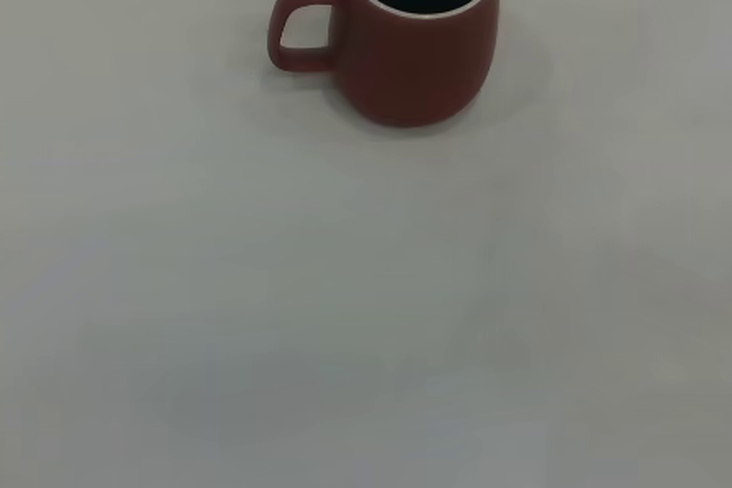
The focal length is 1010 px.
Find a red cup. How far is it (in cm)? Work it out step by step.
Position in the image: (417, 35)
Edge pixels: (269, 29), (497, 29)
Size in pixels = 497 - 269 = 228 px
Actual size: about 12.2 cm
Depth = focal length * actual size / size in pixels = 1010 * 12.2 / 228 = 54.0 cm
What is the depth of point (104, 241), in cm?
54.4
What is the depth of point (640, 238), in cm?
55.0
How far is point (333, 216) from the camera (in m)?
0.553
